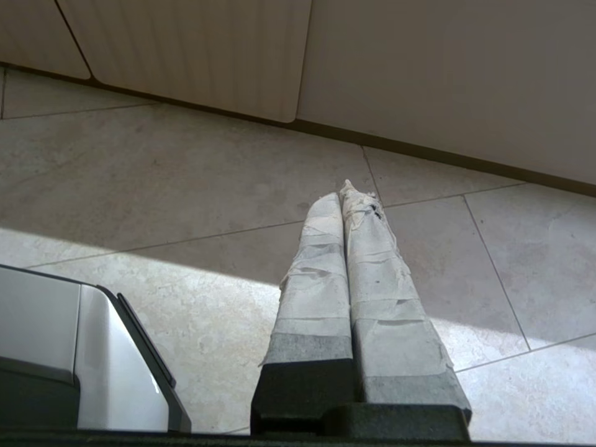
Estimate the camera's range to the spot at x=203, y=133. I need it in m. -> Roughly 0.870m from the viewpoint.
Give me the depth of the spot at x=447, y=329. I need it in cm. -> Roughly 74.0cm.
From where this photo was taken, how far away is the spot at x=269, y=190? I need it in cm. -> Somewhere near 82.3cm.
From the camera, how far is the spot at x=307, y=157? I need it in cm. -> Roughly 86.7cm.
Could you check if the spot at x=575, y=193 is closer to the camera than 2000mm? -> Yes.
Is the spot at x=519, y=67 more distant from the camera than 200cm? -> No.
